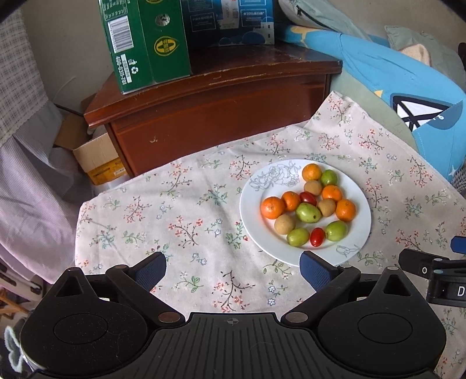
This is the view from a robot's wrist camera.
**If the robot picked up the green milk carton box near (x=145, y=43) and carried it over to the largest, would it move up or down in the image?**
Down

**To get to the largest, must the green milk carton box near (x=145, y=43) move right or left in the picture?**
Right

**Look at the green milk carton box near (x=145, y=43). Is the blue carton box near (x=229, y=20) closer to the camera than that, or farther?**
Farther

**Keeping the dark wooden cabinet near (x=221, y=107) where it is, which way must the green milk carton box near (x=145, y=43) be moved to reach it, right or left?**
Right

